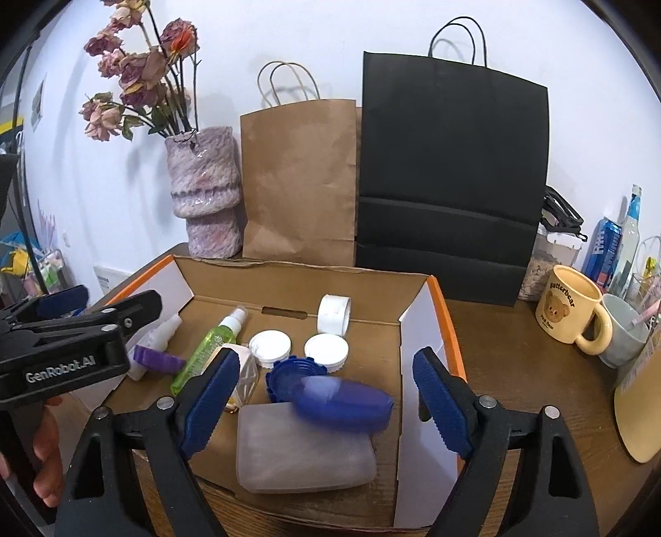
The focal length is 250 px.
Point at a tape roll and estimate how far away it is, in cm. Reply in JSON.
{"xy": [333, 313], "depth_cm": 24.1}
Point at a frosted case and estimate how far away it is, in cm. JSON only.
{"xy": [300, 450], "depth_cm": 12.9}
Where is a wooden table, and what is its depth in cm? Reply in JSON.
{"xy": [517, 364], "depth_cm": 21.4}
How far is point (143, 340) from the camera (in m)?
0.213
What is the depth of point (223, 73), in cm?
33.6
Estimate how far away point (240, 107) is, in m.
0.371
